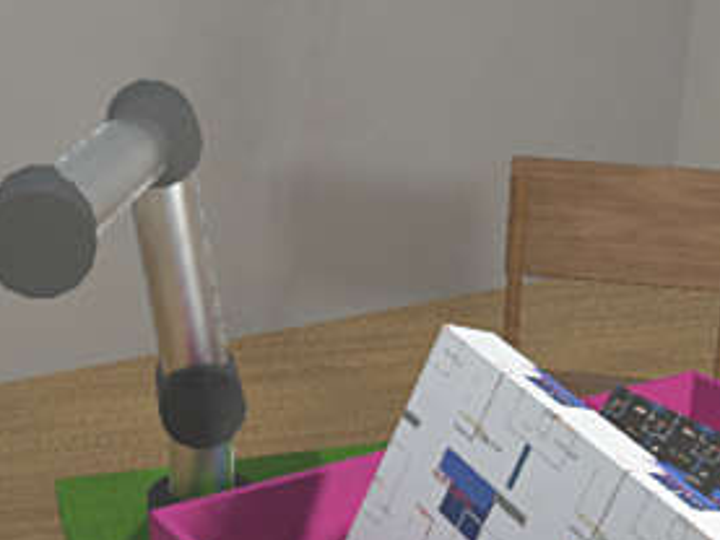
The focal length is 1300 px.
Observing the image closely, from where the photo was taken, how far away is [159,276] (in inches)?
44.47

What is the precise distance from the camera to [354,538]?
974 millimetres

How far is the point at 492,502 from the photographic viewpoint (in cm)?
87.1

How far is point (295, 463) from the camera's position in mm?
1360

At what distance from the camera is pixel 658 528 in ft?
2.502

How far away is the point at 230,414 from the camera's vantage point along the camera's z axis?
1.161 metres

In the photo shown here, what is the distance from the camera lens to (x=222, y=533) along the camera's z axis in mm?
1030
